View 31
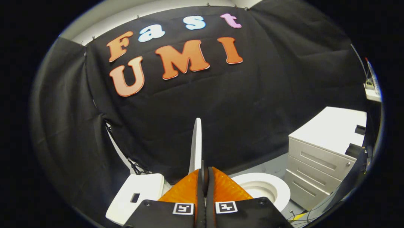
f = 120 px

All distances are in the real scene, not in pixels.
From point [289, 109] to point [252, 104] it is 56.1 cm.
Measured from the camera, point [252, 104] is 113.4 cm away.
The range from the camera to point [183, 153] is 117.9 cm.
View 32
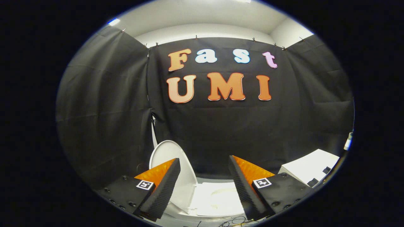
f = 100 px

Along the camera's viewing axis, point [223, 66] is 99.7 cm out.
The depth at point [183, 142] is 124.0 cm.
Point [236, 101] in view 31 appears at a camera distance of 109.8 cm.
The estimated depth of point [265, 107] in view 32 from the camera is 101.3 cm.
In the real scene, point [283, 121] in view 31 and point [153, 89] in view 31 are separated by 149.5 cm, point to point.
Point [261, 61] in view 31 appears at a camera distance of 103.3 cm.
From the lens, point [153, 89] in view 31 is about 97.1 cm away.
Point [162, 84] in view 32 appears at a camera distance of 113.8 cm.
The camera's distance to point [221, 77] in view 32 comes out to 102.1 cm.
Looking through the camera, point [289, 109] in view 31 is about 118.4 cm away.
